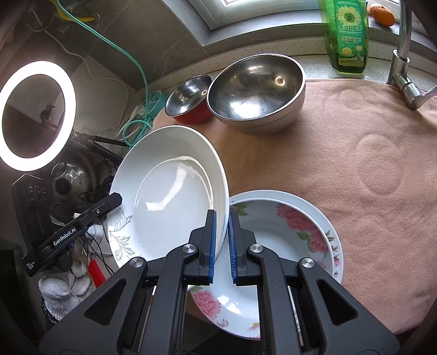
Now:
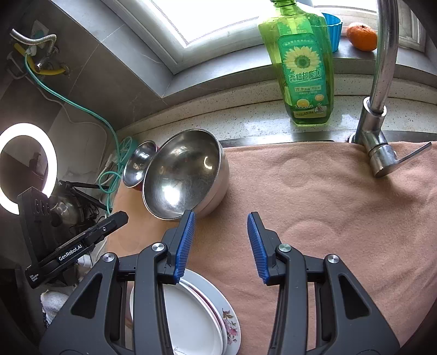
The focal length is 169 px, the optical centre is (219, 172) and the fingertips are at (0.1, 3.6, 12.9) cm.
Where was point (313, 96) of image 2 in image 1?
[355, 46]
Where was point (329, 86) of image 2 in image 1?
[366, 41]
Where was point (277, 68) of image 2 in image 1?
[322, 25]
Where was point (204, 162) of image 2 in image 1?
[276, 82]
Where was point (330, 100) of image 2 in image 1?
[366, 53]
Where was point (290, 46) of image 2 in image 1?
[342, 4]
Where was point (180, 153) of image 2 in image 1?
[251, 73]
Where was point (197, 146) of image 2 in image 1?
[269, 67]
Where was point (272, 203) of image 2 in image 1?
[341, 119]
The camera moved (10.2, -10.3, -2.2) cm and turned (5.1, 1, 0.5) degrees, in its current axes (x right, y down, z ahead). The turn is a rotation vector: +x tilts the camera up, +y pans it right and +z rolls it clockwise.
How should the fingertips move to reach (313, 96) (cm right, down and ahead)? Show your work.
Match in image 1: (355, 46)
Lens distortion: too large to triangulate
Depth ≈ 20.7 cm
Right of the camera ≈ 14.2 cm
Down from the camera ≈ -11.5 cm
Offset = (right, down, depth) - fingertips = (14.2, -11.5, 20.7) - (0.1, 3.6, 12.9) = (14.1, -15.1, 7.8) cm
Between the fingers? no
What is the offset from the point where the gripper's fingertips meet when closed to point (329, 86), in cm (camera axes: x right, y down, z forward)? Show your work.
Match in image 1: (366, 41)
Lens distortion: too large to triangulate
Depth ≈ 18.4 cm
Right of the camera ≈ 16.2 cm
Down from the camera ≈ -12.6 cm
Offset = (right, down, depth) - fingertips = (16.2, -12.6, 18.4) - (0.1, 3.6, 12.9) = (16.1, -16.2, 5.5) cm
Between the fingers? no
